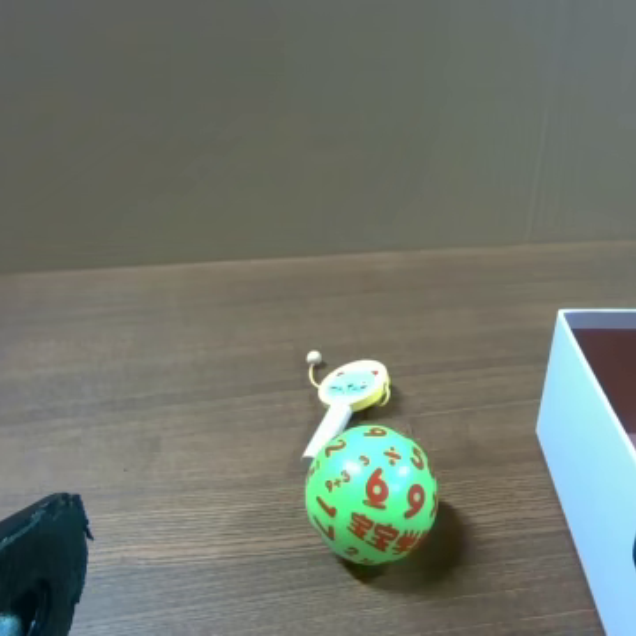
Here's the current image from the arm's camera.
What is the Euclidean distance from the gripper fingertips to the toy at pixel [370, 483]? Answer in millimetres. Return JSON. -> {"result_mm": 167}
